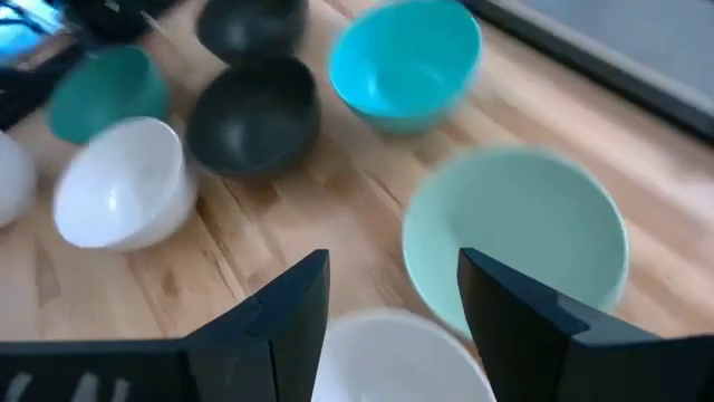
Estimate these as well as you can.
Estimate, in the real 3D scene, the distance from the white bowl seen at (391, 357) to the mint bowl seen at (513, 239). ~5.8 in
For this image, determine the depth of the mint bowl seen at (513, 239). The depth is 12.7 in.
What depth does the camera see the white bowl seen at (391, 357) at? The depth is 11.2 in.
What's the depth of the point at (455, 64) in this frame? That's 14.8 in.
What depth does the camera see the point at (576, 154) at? That's 13.8 in.
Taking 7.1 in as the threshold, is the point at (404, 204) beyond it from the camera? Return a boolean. True
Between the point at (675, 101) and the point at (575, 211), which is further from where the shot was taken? the point at (675, 101)
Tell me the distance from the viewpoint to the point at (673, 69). 14.3 in, roughly.
